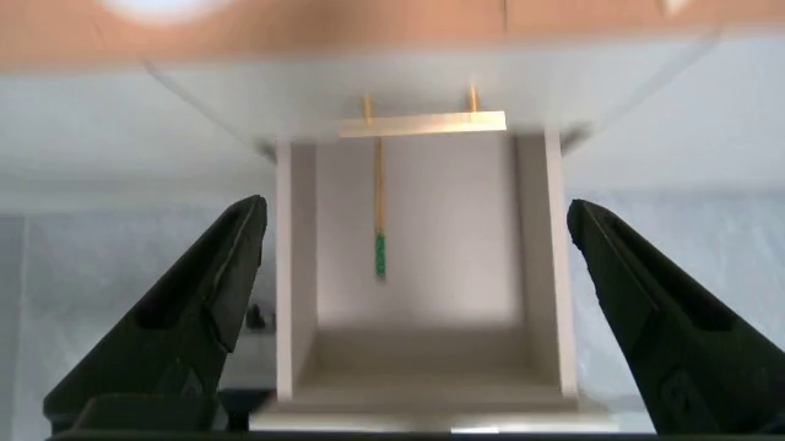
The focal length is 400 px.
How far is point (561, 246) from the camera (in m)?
0.441
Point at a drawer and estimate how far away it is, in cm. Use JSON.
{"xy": [445, 338], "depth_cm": 58.9}
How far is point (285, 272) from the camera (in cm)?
46.7
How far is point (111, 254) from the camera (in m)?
0.972
